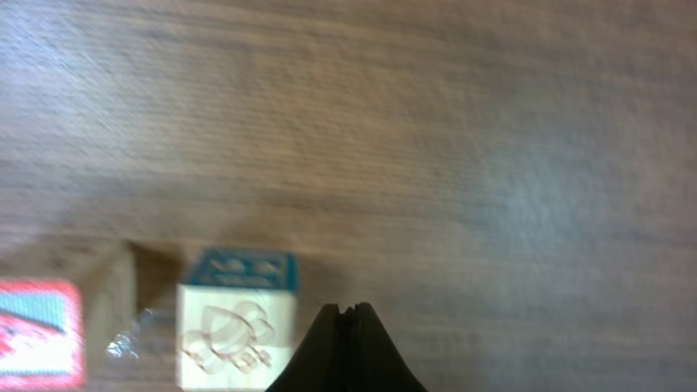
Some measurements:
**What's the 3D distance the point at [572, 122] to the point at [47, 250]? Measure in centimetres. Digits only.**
17.6

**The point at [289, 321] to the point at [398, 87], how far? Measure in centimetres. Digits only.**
8.0

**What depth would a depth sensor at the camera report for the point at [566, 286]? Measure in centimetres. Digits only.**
14.5

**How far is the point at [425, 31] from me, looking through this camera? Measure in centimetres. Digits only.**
11.5

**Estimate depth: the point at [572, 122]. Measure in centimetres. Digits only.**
12.8

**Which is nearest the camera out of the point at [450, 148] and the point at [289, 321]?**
point at [289, 321]

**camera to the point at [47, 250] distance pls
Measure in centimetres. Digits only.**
10.0

